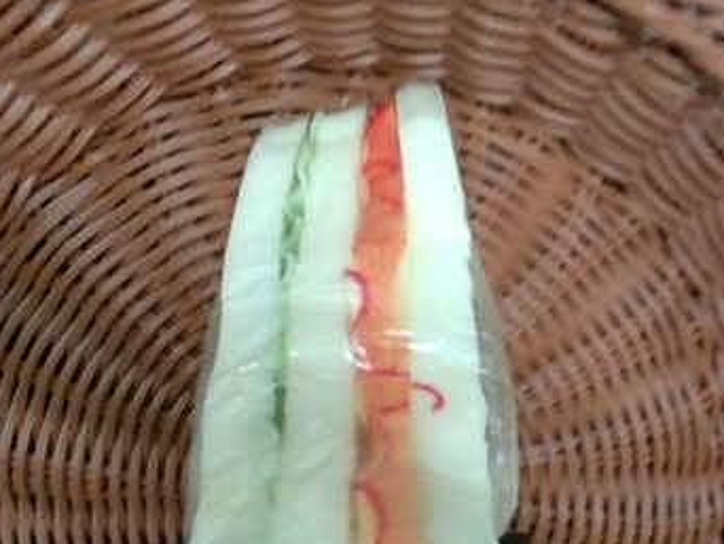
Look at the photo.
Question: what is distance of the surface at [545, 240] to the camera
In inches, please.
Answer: Looks like 8.5 inches.

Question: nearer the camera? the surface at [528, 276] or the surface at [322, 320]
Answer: The surface at [322, 320] is closer to the camera.

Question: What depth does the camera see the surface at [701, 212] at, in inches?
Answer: The depth is 7.9 inches.

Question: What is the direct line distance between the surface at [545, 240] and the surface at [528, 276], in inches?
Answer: I'd say 0.4 inches.

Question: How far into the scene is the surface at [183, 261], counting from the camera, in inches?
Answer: I'd estimate 8.7 inches.

